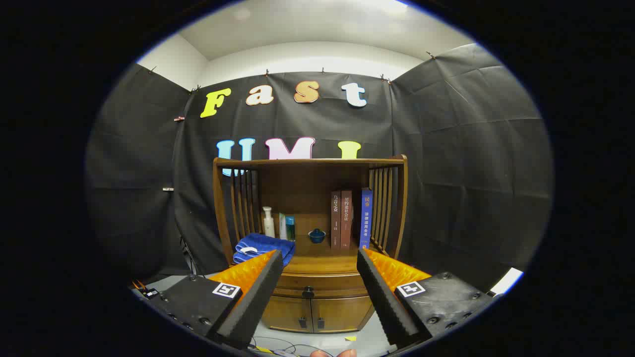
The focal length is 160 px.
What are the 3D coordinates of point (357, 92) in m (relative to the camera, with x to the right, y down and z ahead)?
(0.289, -0.845, 1.077)

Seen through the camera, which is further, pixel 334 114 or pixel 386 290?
pixel 334 114

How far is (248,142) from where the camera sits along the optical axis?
1.054m

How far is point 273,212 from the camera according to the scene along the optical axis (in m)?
0.756

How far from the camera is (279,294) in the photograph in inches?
16.45

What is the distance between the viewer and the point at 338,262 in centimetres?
49.6

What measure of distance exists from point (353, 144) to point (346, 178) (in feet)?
1.529

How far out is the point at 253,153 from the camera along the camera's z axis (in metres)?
1.060

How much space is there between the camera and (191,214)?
1029 mm

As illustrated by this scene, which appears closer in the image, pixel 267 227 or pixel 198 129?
pixel 267 227

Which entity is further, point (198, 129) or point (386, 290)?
point (198, 129)

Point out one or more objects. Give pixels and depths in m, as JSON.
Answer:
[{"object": "small blue lidded bowl", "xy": [316, 235], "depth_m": 0.647}, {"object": "white bottle", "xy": [268, 221], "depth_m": 0.641}, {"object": "folded blue towel", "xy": [260, 245], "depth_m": 0.498}, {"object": "top shelf", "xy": [309, 162], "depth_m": 0.410}, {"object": "small dark knob", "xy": [308, 291], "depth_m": 0.405}, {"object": "teal box", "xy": [290, 228], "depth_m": 0.645}]

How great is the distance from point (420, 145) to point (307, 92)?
3.053 feet

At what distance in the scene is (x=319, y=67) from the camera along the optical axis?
1059 mm

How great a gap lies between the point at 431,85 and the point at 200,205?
199.2cm

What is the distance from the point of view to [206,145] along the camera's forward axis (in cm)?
102.1

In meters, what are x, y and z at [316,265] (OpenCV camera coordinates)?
(-0.016, 0.303, 0.474)

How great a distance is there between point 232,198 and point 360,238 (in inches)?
19.59
